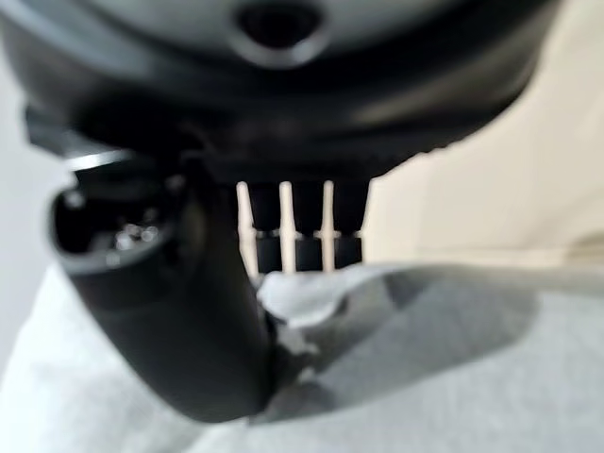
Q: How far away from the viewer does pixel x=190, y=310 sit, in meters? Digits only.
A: 0.066
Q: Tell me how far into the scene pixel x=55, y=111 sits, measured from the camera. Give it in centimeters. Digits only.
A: 5.1
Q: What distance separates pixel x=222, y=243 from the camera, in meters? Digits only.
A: 0.070
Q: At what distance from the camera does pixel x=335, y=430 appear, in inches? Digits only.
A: 3.2
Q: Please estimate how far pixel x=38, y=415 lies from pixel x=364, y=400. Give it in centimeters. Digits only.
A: 10.3
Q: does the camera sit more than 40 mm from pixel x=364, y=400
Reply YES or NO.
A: YES
